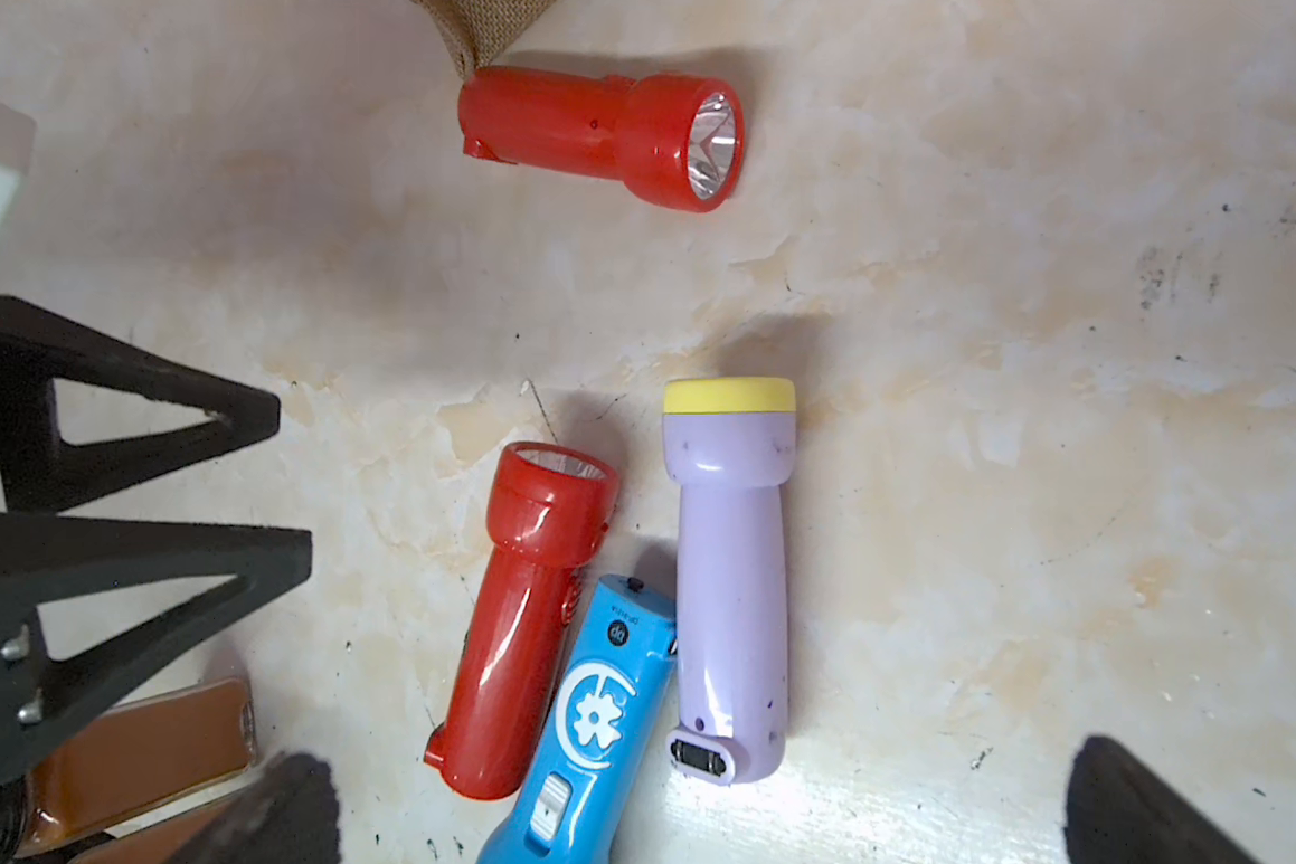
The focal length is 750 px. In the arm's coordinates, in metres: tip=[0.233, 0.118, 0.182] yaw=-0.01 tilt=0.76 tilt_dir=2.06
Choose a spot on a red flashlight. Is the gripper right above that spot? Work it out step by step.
Red flashlight: pixel (656, 131)
Going straight down, the gripper lands at: (920, 624)
Offset right in the image: about -0.076 m
Offset up in the image: about 0.157 m
Image right, in the arm's axes = (cos(yaw), sin(yaw)) = (cos(-0.01), sin(-0.01)) = (1.000, -0.010)
Image up, in the arm's axes = (-sin(yaw), cos(yaw)) = (0.010, 1.000)
Move = offset right * image right + offset up * image up = -0.076 * (1.000, -0.010) + 0.157 * (0.010, 1.000) = (-0.074, 0.158) m
Target = tip + move = (0.233, 0.118) + (-0.074, 0.158) = (0.159, 0.276) m
Distance to move = sqrt((-0.074)^2 + 0.158^2) = 0.174 m
Lined up (within 0.02 m)? 0.174 >= 0.02, so no
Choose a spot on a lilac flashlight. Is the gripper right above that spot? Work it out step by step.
Lilac flashlight: pixel (724, 420)
Going straight down, the gripper lands at: (920, 624)
Offset right in the image: about -0.052 m
Offset up in the image: about 0.060 m
Image right, in the arm's axes = (cos(yaw), sin(yaw)) = (cos(-0.01), sin(-0.01)) = (1.000, -0.010)
Image up, in the arm's axes = (-sin(yaw), cos(yaw)) = (0.010, 1.000)
Move = offset right * image right + offset up * image up = -0.052 * (1.000, -0.010) + 0.060 * (0.010, 1.000) = (-0.051, 0.061) m
Target = tip + move = (0.233, 0.118) + (-0.051, 0.061) = (0.182, 0.179) m
Distance to move = sqrt((-0.051)^2 + 0.061^2) = 0.080 m
Lined up (within 0.02 m)? 0.080 >= 0.02, so no
